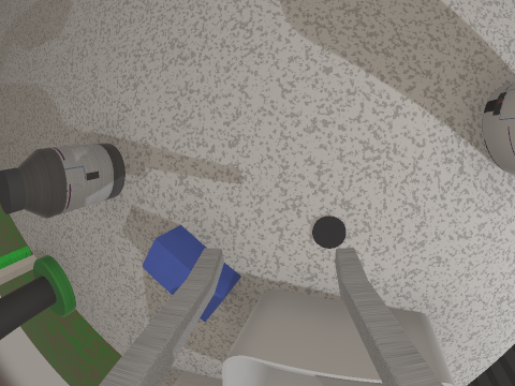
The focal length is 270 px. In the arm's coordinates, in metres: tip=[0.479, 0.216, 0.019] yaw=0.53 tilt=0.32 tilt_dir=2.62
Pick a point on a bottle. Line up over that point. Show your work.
Bottle: at (62, 179)
Where the gripper would land: (300, 217)
Gap right in the picture ≈ -0.157 m
Gap up in the picture ≈ 0.037 m
Picture right, in the arm's axes = (cos(yaw), sin(yaw)) = (cos(0.53), sin(0.53)) = (0.863, 0.506)
Picture up, in the arm's axes = (-sin(yaw), cos(yaw)) = (-0.506, 0.863)
Move = gap right · picture right + gap up · picture up = -0.157 · (0.863, 0.506) + 0.037 · (-0.506, 0.863) = (-0.154, -0.048) m
New position = tip + move = (0.479, 0.216) + (-0.154, -0.048) = (0.325, 0.168) m
Length of the move = √((-0.154)² + (-0.048)²) = 0.161 m
Lined up already (within 0.02 m)? 0.161 ≥ 0.02, so no
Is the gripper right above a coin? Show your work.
Coin: at (328, 232)
Where the gripper would land: (300, 217)
Gap right in the picture ≈ 0.020 m
Gap up in the picture ≈ -0.009 m
Picture right, in the arm's axes = (cos(yaw), sin(yaw)) = (cos(0.53), sin(0.53)) = (0.863, 0.506)
Picture up, in the arm's axes = (-sin(yaw), cos(yaw)) = (-0.506, 0.863)
Move = gap right · picture right + gap up · picture up = 0.020 · (0.863, 0.506) + (-0.009) · (-0.506, 0.863) = (0.022, 0.002) m
New position = tip + move = (0.479, 0.216) + (0.022, 0.002) = (0.501, 0.218) m
Length of the move = √(0.022² + 0.002²) = 0.022 m
Lined up (within 0.02 m)? 0.022 ≥ 0.02, so no
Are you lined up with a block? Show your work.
Block: at (178, 263)
Where the gripper would land: (300, 217)
Gap right in the picture ≈ -0.081 m
Gap up in the picture ≈ -0.027 m
Picture right, in the arm's axes = (cos(yaw), sin(yaw)) = (cos(0.53), sin(0.53)) = (0.863, 0.506)
Picture up, in the arm's axes = (-sin(yaw), cos(yaw)) = (-0.506, 0.863)
Move = gap right · picture right + gap up · picture up = -0.081 · (0.863, 0.506) + (-0.027) · (-0.506, 0.863) = (-0.056, -0.064) m
New position = tip + move = (0.479, 0.216) + (-0.056, -0.064) = (0.423, 0.152) m
Length of the move = √((-0.056)² + (-0.064)²) = 0.085 m
Lined up (within 0.02 m)? 0.085 ≥ 0.02, so no
